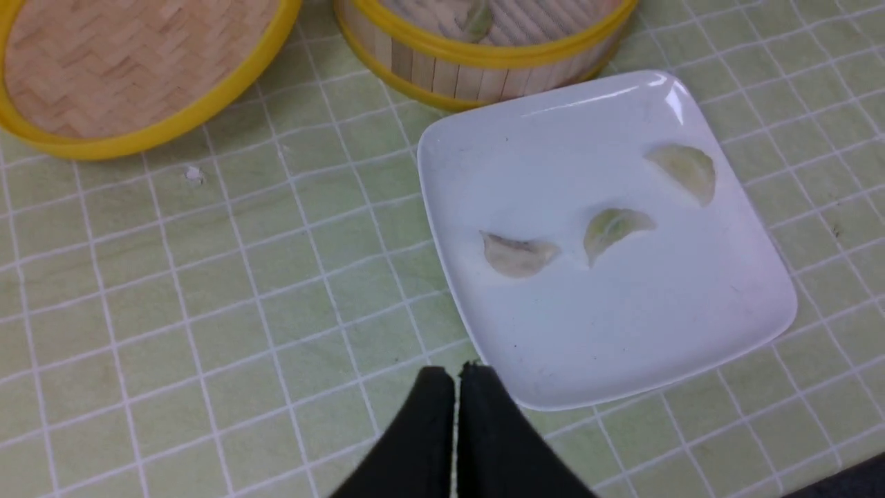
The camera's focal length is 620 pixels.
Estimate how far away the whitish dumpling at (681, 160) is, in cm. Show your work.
Real size ≈ 5.1 cm
Edges: (663, 145), (714, 188)
Size in pixels = √((714 − 663)² + (188 − 145)²) = 67 px
Distance = focal length × real size / size in pixels = 620 × 5.1 / 67 = 47.2 cm
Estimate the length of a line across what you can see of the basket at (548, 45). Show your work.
Real size ≈ 20.6 cm
Edges: (357, 55), (612, 55)
Size in pixels = 612 − 357 = 255 px
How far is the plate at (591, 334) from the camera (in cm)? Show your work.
Real size ≈ 23.4 cm
Edges: (553, 91), (656, 387)
Size in pixels = √((656 − 553)² + (387 − 91)²) = 313 px
Distance = focal length × real size / size in pixels = 620 × 23.4 / 313 = 46.4 cm
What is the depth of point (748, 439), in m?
0.42
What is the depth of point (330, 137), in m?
0.48
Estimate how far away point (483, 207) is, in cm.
46.2
